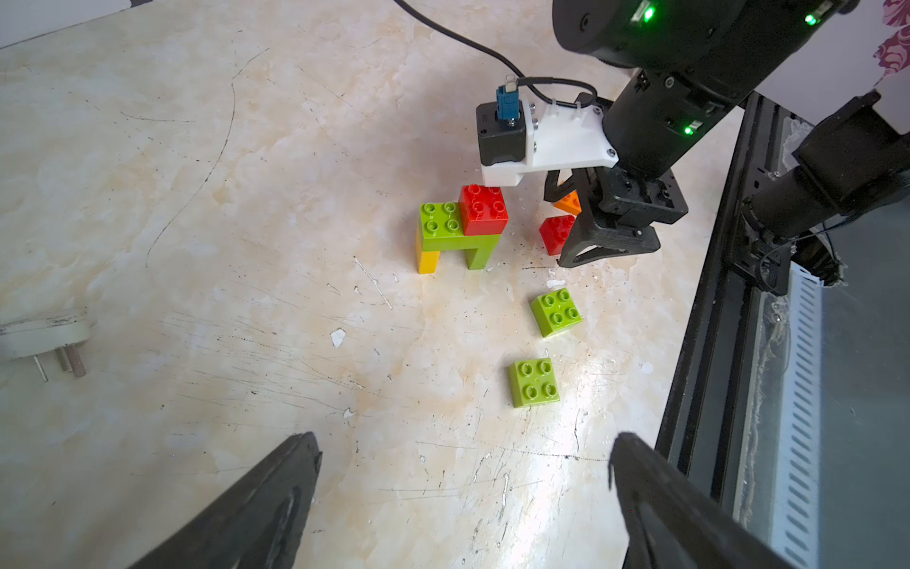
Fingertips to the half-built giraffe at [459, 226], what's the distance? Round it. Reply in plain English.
The straight-line distance between the gripper tips and the half-built giraffe at [459, 226] is 18 cm.
